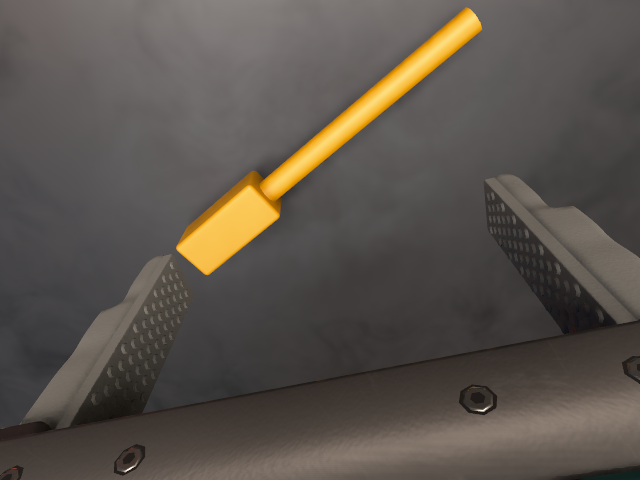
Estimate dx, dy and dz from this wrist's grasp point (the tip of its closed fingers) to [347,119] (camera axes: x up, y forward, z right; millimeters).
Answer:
(74, 106, 14)

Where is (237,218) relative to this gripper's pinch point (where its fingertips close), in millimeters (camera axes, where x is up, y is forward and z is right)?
(14, 122, -56)

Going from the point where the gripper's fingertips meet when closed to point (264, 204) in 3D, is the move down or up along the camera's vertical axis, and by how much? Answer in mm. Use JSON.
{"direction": "up", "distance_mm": 23}

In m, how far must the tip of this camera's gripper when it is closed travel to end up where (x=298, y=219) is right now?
0.163

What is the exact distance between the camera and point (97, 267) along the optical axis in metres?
0.335

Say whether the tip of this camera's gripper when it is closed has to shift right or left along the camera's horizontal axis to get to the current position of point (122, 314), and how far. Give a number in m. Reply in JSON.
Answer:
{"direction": "left", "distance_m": 0.061}

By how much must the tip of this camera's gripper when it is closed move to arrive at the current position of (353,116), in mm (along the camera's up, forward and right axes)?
(75, 105, 18)

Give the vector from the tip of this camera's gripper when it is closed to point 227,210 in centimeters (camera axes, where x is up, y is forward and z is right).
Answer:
(1.9, 11.9, -6.2)

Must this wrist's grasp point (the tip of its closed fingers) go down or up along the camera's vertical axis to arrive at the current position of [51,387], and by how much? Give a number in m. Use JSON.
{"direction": "down", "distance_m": 0.035}

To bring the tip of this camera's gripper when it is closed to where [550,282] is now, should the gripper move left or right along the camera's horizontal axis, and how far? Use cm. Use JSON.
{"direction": "right", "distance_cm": 5.3}

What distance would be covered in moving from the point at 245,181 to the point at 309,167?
0.044 metres

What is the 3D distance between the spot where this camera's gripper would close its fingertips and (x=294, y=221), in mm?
164

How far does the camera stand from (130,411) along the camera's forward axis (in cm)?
11.2

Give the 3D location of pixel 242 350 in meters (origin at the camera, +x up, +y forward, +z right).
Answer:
(-0.098, 0.378, -0.069)

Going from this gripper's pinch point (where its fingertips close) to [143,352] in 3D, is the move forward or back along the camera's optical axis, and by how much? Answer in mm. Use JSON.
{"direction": "back", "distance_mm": 30}

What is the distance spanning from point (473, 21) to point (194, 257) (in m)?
0.222

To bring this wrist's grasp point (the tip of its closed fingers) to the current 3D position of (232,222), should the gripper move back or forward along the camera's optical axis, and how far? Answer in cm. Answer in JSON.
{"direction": "forward", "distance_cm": 12.3}

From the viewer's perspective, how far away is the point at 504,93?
269 millimetres

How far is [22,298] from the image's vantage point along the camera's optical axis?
351mm
